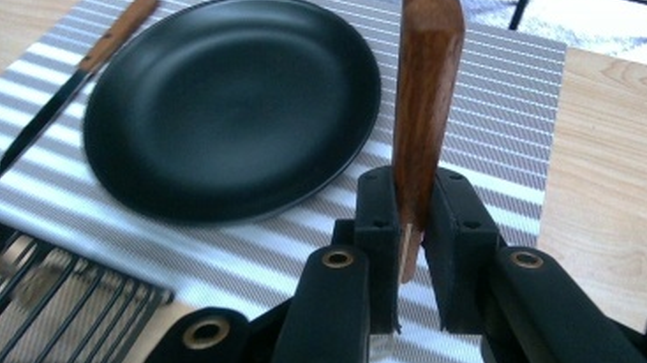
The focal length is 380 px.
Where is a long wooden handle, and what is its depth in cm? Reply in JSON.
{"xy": [432, 25], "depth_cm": 6.2}
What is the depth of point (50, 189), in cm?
27.4
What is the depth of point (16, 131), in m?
0.300
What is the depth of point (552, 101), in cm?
30.0
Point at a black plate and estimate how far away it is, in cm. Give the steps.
Position in the image: (233, 108)
Edge pixels: (86, 120), (377, 97)
Span in pixels = sqrt((377 - 86)^2 + (120 - 97)^2) = 292 px
Real span ≈ 20.9 cm
Depth = focal length * real span / span in pixels = 380 * 20.9 / 292 = 27.2 cm
